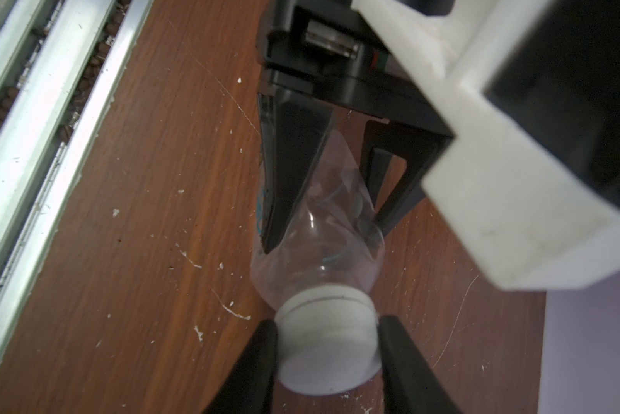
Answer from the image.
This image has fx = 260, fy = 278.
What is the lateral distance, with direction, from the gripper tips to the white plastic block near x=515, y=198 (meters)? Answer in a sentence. With respect to the gripper tips, the lateral displacement of the white plastic block near x=515, y=198 is 0.034 meters to the right.
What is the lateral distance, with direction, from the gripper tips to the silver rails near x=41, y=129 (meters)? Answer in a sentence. With respect to the gripper tips, the lateral displacement of the silver rails near x=41, y=129 is 0.177 meters to the left.
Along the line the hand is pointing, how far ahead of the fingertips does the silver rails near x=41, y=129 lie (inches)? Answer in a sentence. Along where the gripper points, the separation between its tips and the silver rails near x=41, y=129 is 3.8 inches.
